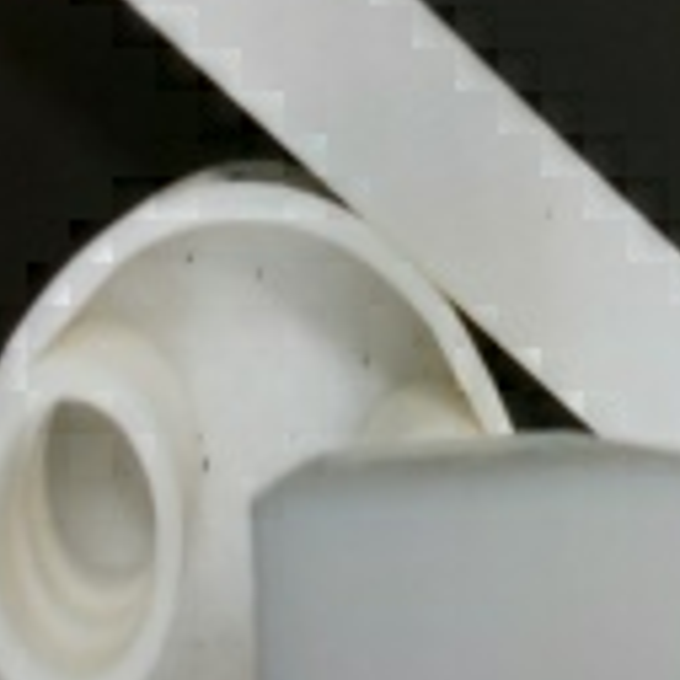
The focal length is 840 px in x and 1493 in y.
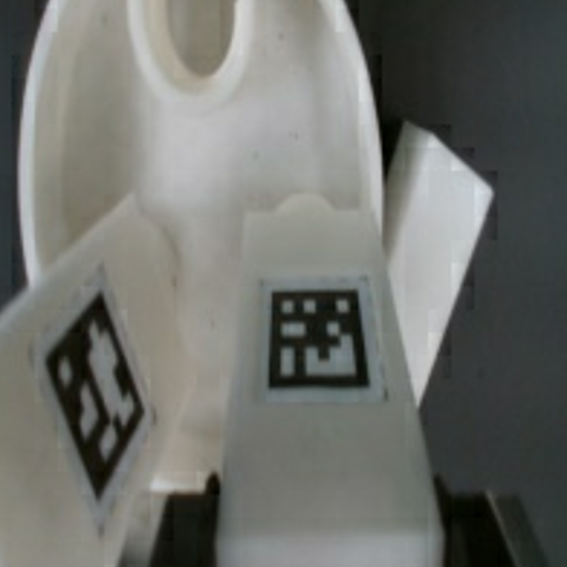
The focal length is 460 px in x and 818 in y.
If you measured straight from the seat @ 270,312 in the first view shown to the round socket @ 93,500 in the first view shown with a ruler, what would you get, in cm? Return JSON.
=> {"value_cm": 3.7}
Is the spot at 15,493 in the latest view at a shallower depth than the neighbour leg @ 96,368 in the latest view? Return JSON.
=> {"value": true}
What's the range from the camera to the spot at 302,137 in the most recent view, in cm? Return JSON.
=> {"value_cm": 14.8}
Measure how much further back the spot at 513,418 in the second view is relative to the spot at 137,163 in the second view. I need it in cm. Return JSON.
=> {"value_cm": 2.3}
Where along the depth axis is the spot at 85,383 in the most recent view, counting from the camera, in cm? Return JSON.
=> {"value_cm": 10.3}
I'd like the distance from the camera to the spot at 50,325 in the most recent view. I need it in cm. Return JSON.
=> {"value_cm": 9.8}
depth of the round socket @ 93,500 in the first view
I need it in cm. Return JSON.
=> {"value_cm": 15.7}
